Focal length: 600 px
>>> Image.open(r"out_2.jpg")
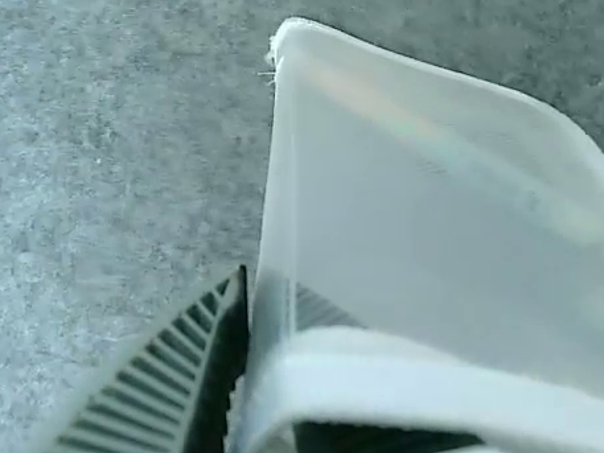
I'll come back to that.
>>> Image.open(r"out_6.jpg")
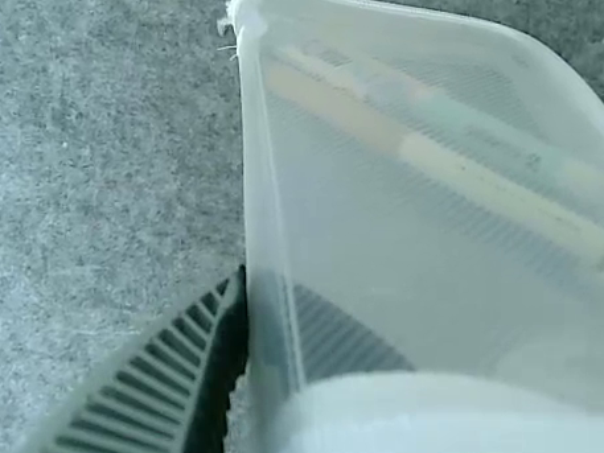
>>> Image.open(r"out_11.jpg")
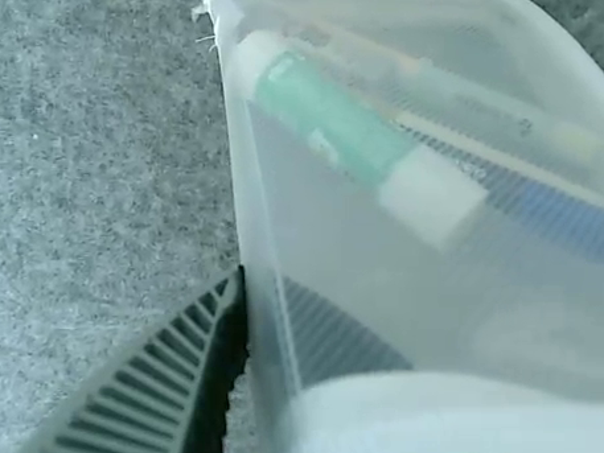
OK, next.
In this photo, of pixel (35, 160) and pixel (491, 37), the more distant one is pixel (35, 160).
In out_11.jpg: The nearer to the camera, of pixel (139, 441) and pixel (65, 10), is pixel (139, 441).
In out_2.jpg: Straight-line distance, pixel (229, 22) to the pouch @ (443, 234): 140mm.
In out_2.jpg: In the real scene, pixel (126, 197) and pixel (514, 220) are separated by 175mm, point to point.
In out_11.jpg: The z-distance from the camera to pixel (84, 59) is 249mm.
